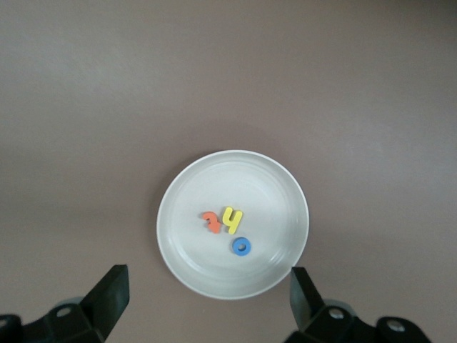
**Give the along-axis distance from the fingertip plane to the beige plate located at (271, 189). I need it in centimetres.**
21

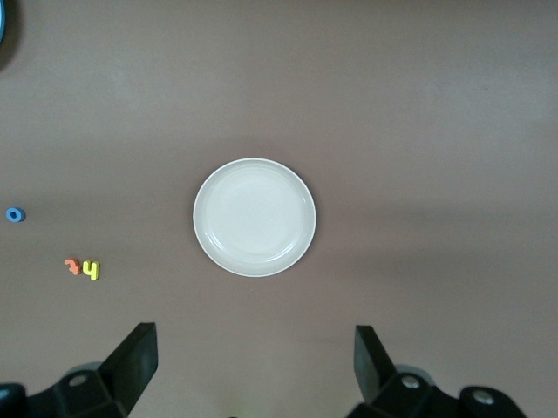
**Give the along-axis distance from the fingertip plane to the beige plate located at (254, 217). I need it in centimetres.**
41

